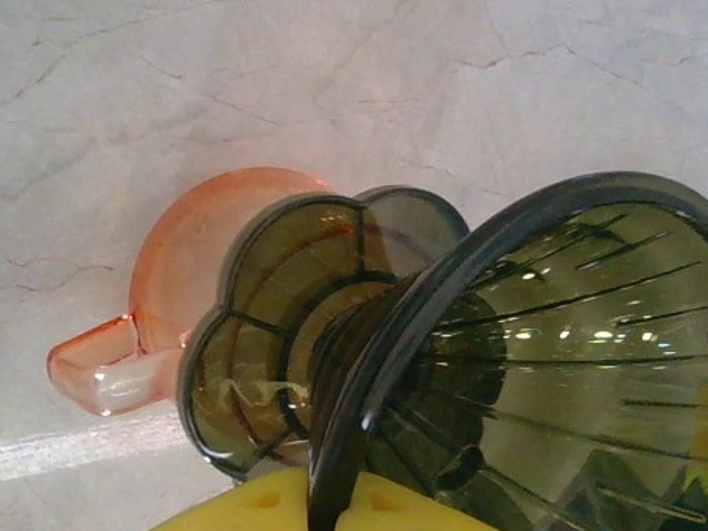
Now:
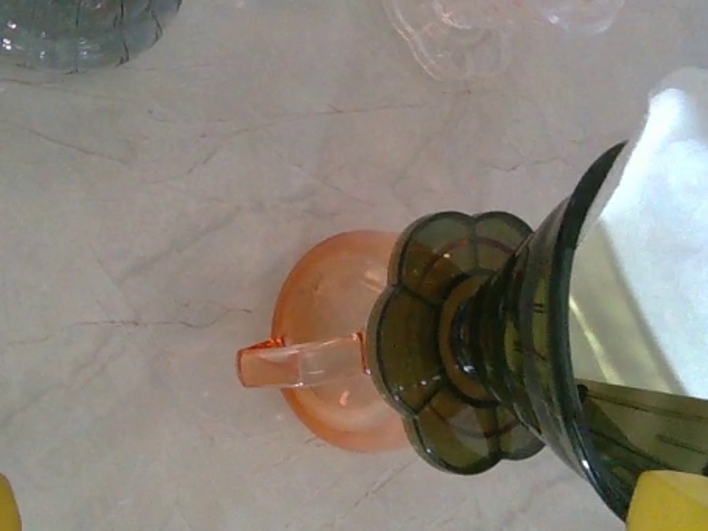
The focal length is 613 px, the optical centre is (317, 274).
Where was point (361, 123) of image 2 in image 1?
[273, 12]
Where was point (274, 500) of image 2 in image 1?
[147, 471]
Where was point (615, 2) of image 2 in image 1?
out of view
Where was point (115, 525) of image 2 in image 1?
out of view
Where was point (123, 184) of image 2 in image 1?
out of view
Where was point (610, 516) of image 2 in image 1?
hidden
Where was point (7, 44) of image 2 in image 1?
out of view
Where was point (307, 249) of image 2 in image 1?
[190, 187]
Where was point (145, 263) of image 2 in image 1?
out of view
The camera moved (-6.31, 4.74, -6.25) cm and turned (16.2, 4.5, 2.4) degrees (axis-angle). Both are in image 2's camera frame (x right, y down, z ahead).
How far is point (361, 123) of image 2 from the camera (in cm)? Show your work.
Match in image 1: (273, 12)
Lens distortion: small
With the camera's turn undone = (273, 12) rotated by (-16.2, -4.5, -2.4) degrees = (222, 201)
Disparity in x = 222 - 361 = -139 px
Pixels from centre = 222 - 317 = -95 px
Depth = (focal length × move right - pixels from centre × move ahead) / disparity = (613 × (-6.31) - (-95) × (-6.25)) / (-139) = (-3868.03 - 593.75) / (-139) = -4461.78 / (-139) = 32.1 cm
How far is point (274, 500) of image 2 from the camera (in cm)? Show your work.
Match in image 1: (147, 471)
Lens distortion: small
With the camera's turn undone = (147, 471) rotated by (-16.2, -4.5, -2.4) degrees = (77, 707)
Disparity in y = 707 - 500 = 207 px
Pixels from centre = 707 - 274 = 433 px
Depth = (focal length × move down - pixels from centre × move ahead) / disparity = (613 × 4.74 - 433 × (-6.25)) / 207 = (2905.62 - (-2706.25)) / 207 = 5611.87 / 207 = 27.1 cm
